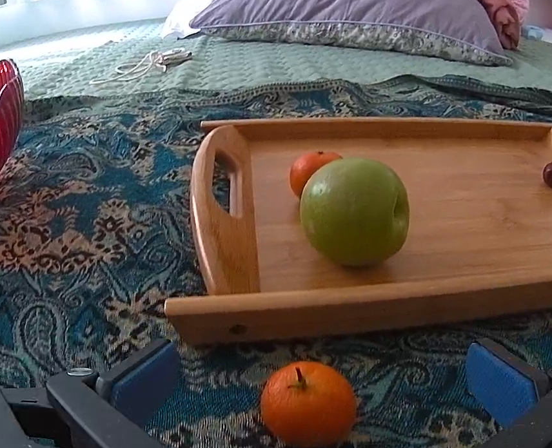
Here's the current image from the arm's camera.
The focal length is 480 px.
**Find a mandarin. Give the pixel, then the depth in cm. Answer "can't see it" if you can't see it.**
309,404, 16.1 centimeters

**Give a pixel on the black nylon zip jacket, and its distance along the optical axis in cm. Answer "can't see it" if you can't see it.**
can't see it

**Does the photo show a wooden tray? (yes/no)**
yes

